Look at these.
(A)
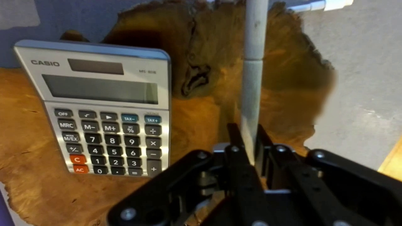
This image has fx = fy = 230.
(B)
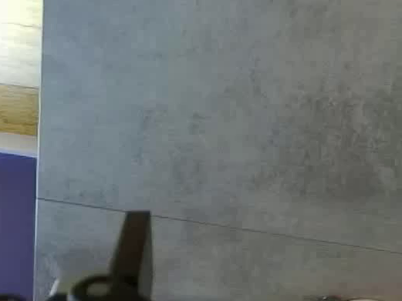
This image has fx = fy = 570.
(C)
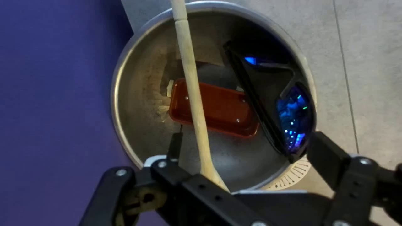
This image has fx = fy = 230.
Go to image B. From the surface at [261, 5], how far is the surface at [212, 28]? approx 4.1 cm
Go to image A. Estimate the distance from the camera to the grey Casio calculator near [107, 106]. 18.3 cm.
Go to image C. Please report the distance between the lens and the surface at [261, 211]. 8.4 cm from the camera.
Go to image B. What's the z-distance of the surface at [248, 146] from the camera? The depth is 48.2 cm.
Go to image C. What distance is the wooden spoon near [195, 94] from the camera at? 20.1 cm or so.
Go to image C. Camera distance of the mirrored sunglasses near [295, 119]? About 20.3 cm.
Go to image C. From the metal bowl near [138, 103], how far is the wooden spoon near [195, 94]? About 8.6 cm apart.
